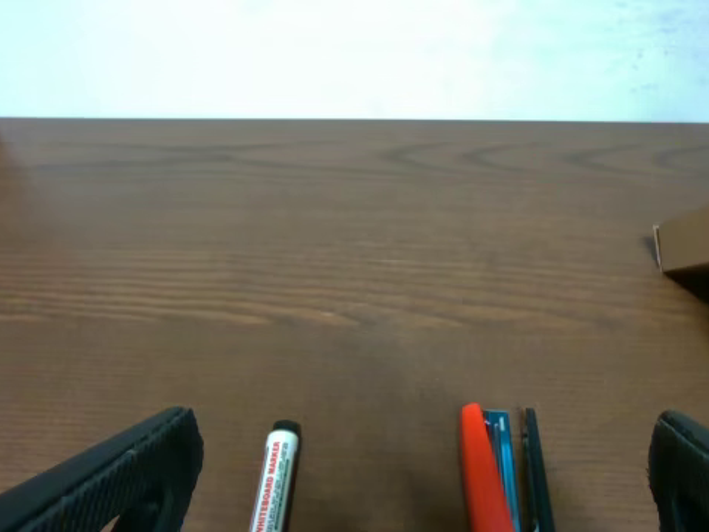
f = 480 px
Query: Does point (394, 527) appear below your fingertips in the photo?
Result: Yes.
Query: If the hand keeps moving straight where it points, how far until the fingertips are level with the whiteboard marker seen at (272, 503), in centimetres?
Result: About 8.0 cm.
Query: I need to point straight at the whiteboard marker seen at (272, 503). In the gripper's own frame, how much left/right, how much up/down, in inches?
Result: You'd move 2.7 in left and 4.9 in down.
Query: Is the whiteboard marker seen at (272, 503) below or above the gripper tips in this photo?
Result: The whiteboard marker seen at (272, 503) appears below the gripper tips in the photo.
